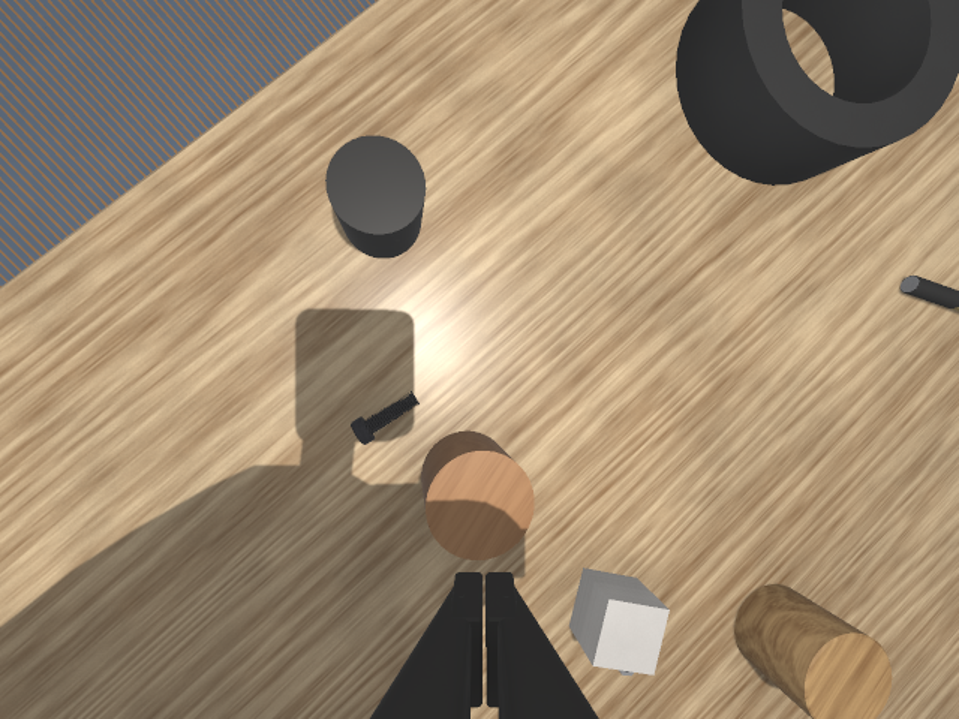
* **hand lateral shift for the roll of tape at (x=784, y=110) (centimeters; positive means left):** -13
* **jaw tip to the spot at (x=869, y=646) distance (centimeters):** 22
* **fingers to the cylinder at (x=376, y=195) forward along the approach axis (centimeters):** 7
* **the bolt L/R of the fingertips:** left
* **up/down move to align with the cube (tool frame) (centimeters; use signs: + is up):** -6
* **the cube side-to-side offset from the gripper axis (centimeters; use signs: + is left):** -6
